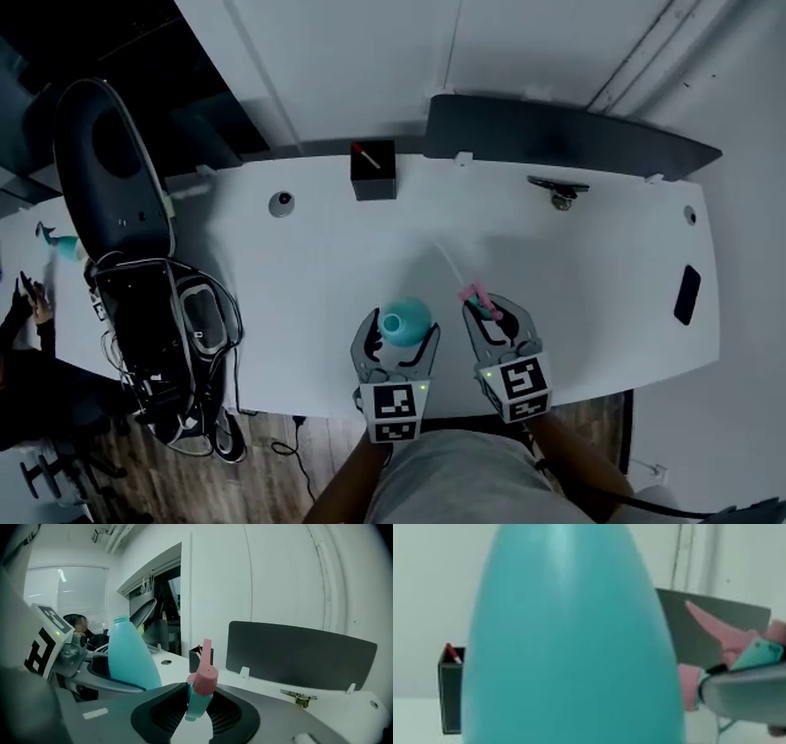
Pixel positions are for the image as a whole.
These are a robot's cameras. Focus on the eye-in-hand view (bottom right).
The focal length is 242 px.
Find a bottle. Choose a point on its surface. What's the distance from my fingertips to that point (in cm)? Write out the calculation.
Where the fingertips would meet: pixel (584, 740), depth ≈ 11.0 cm
Bottle: pixel (574, 703), depth ≈ 6.5 cm
Forward = object depth - fingertip depth = 6.5 - 11.0 = -4.5 cm
Right of the fingertips ≈ -0.6 cm
Down from the fingertips ≈ -3.3 cm
Total distance = √(forward² + right² + down²) = √((-4.5)² + (-0.6)² + (-3.3)²) = 5.6 cm
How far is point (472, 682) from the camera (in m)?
0.078
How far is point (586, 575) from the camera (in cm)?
6.8
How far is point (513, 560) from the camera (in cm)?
7.4
